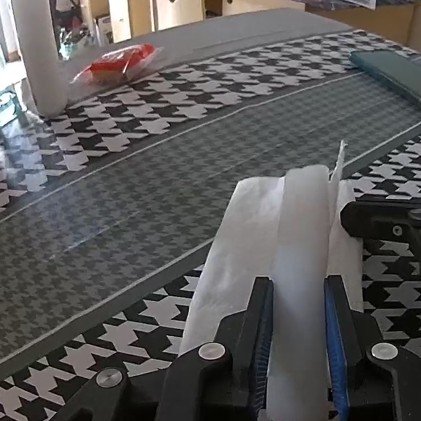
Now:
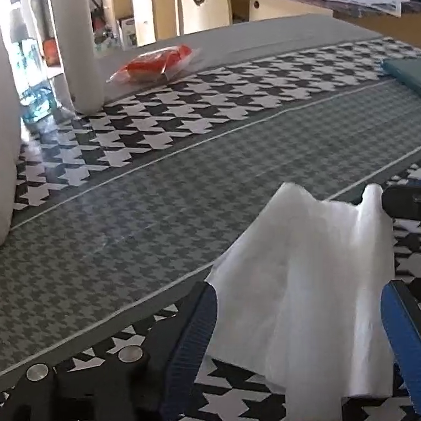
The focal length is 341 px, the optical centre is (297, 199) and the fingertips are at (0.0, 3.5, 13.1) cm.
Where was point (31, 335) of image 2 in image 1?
out of view
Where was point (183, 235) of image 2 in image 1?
[133, 241]
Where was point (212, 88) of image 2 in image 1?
[173, 86]
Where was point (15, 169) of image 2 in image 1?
out of view
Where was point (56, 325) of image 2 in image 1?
[12, 334]
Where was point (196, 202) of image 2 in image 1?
[147, 206]
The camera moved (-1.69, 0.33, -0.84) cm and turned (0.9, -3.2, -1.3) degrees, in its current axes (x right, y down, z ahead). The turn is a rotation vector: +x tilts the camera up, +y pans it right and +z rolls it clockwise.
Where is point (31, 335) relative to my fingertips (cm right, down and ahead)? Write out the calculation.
Match in image 1: out of view, so can't triangulate
Depth by eye ≈ 12.6 cm
Right of the camera ≈ -13.9 cm
Down from the camera ≈ 7.1 cm
Offset = (right, down, depth) − fingertips = (-13.9, 7.1, 12.6) − (0.0, 3.5, 13.1) = (-13.9, 3.6, -0.5) cm
Between the fingers? no
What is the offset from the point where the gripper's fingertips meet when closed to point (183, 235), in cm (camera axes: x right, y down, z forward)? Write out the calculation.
Match in image 1: (133, 241)
Lens distortion: too large to triangulate
Depth by eye ≈ 18.6 cm
Right of the camera ≈ -6.5 cm
Down from the camera ≈ 2.1 cm
Offset = (right, down, depth) − fingertips = (-6.5, 2.1, 18.6) − (0.0, 3.5, 13.1) = (-6.5, -1.4, 5.5) cm
Between the fingers? no
